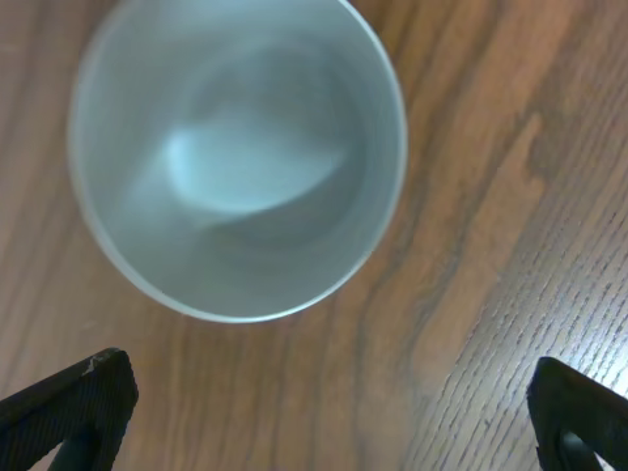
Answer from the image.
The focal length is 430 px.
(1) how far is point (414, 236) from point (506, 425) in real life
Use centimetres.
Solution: 9.0 cm or so.
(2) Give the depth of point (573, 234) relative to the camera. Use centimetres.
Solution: 15.9 cm from the camera.
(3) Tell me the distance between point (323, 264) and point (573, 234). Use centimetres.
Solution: Around 9.7 cm, point to point.
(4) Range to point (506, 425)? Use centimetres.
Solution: About 17.6 cm.
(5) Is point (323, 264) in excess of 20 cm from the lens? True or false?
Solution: false
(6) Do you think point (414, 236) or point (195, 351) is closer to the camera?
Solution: Going with point (414, 236).
